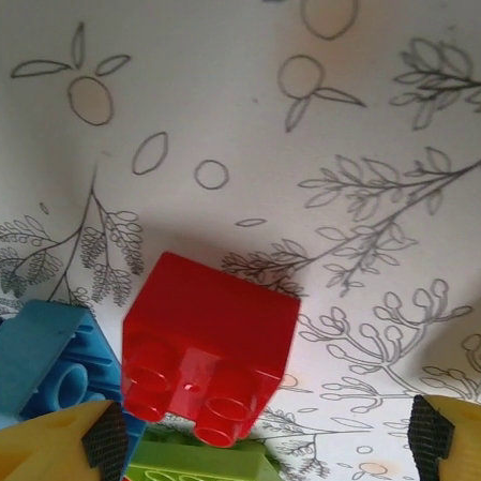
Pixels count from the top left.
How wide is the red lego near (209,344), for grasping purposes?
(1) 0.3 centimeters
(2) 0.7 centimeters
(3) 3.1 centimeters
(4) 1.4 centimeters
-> 3
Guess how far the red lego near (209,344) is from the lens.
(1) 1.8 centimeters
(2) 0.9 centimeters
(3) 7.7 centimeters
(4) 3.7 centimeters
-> 3
